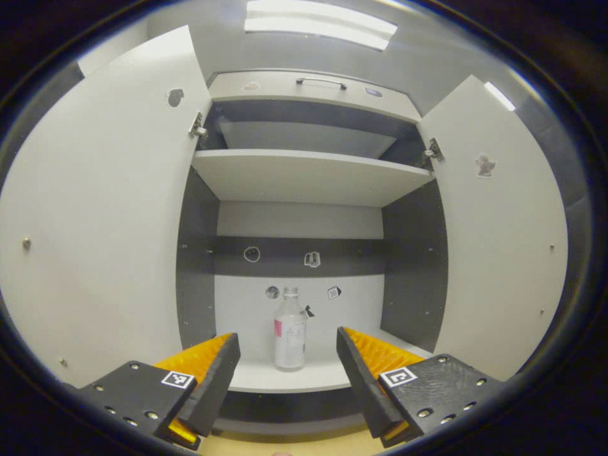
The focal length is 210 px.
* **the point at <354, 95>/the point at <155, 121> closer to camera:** the point at <155, 121>
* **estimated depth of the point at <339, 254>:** 575 millimetres
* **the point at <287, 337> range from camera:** 340 millimetres
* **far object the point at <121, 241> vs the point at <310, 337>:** the point at <310, 337>
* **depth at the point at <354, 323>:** 544 millimetres
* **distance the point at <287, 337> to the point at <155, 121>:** 459 millimetres
